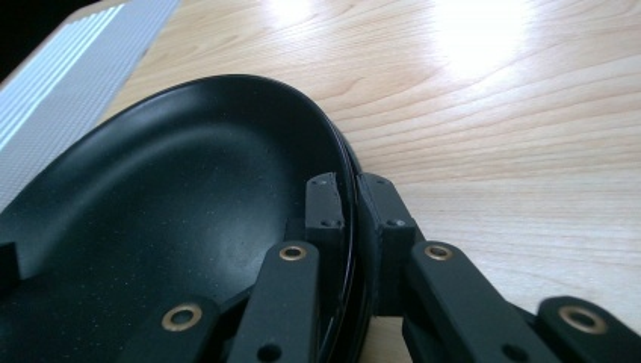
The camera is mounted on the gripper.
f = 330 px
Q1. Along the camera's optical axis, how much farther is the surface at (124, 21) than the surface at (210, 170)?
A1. roughly 0.281m

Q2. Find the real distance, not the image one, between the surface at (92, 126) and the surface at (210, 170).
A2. roughly 0.212m

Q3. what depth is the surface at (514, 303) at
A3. roughly 0.120m

